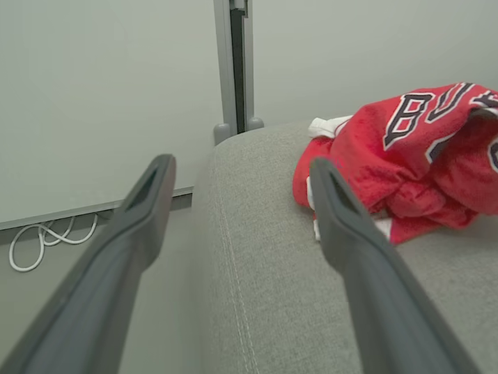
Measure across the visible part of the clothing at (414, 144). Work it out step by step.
True size ≈ 11.8 cm
Edges: (407, 93), (428, 231)
Size in pixels = sqrt((428 - 407)^2 + (231 - 93)^2) = 140 px
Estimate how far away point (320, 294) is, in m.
0.254
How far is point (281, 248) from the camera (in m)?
0.299
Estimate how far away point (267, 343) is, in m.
0.240
